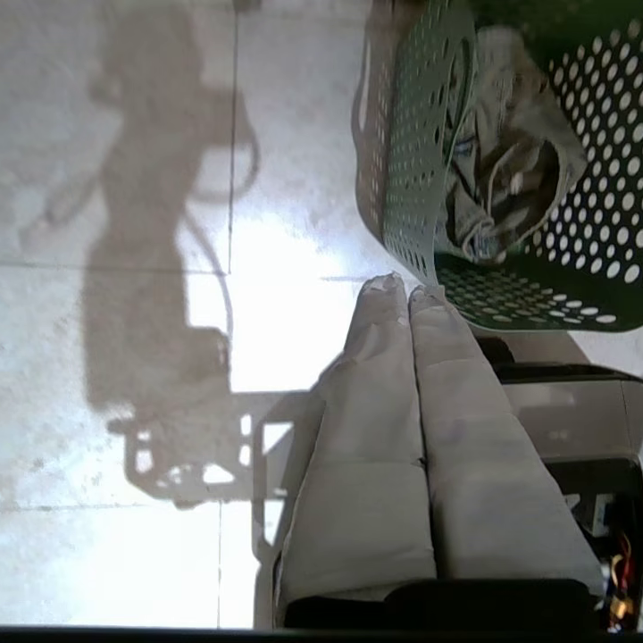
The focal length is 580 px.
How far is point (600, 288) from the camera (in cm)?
67.0
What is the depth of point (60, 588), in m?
0.848
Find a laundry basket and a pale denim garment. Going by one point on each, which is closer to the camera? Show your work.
Laundry basket: at (636, 56), depth ≈ 65.0 cm
Pale denim garment: at (517, 166), depth ≈ 75.5 cm
Compare the depths: 65.0 < 75.5
Closer: laundry basket
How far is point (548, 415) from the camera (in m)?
0.654
